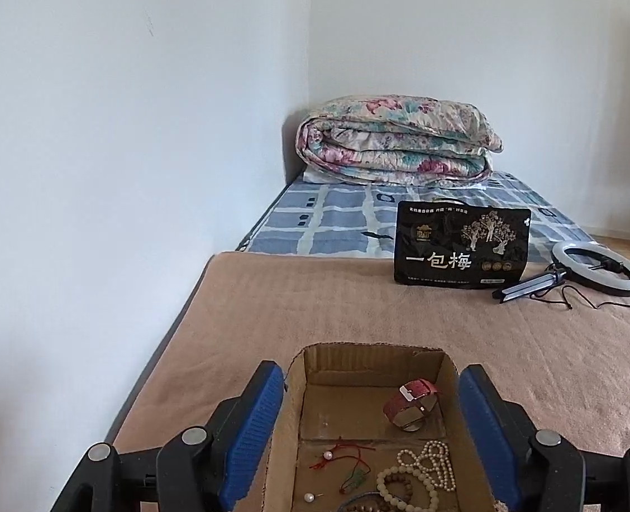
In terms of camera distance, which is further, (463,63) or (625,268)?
(463,63)

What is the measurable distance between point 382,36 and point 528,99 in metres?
0.789

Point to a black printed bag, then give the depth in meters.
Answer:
(462,247), 0.538 meters

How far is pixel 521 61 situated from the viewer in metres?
1.284

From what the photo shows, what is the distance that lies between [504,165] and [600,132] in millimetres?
660

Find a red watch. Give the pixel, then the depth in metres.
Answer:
(412, 403), 0.294 metres

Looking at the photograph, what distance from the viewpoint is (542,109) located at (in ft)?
4.484

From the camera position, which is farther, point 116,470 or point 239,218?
point 239,218

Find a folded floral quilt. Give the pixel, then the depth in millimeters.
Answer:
(395, 141), 1140 millimeters

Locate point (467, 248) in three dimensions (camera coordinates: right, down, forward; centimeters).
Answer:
(25.3, -1.5, 53.6)

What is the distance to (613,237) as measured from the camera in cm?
156.6

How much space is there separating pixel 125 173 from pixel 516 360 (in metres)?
0.573

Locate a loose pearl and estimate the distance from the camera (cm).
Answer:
(310, 497), 25.4 cm

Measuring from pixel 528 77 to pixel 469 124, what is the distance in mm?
735

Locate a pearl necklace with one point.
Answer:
[437,459]

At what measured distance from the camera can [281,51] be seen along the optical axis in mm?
1003

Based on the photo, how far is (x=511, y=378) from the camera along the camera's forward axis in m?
0.367

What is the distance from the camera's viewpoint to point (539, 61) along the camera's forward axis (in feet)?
4.131

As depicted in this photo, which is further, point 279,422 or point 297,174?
point 297,174

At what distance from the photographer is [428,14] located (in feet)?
4.177

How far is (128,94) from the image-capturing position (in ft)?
1.182

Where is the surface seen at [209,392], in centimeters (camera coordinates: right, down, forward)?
(-13.2, 16.0, 37.9)

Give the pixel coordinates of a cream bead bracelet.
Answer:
(406, 493)
